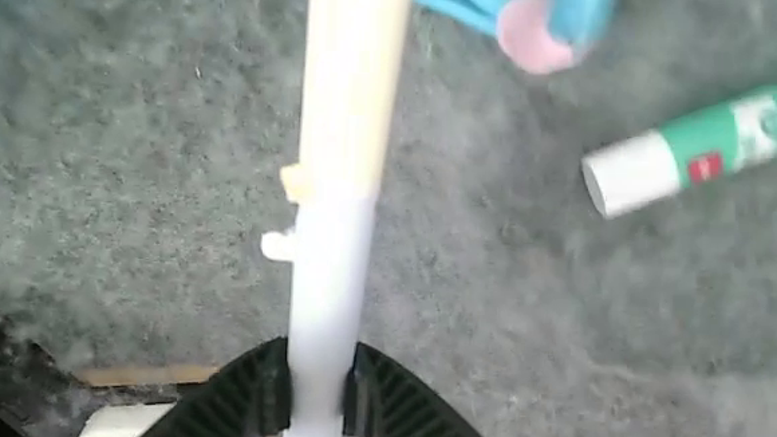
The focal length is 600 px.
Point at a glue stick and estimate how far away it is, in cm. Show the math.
Location: (710, 144)
Edge pixels: (675, 119), (698, 182)
Size in pixels = √((698 − 675)² + (182 − 119)²) = 67 px
True size ≈ 2.0 cm
Distance = focal length × true size ÷ size in pixels = 600 × 2.0 ÷ 67 = 17.9 cm
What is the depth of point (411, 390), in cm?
11.6
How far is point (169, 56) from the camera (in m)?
0.18
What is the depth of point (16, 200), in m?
0.20
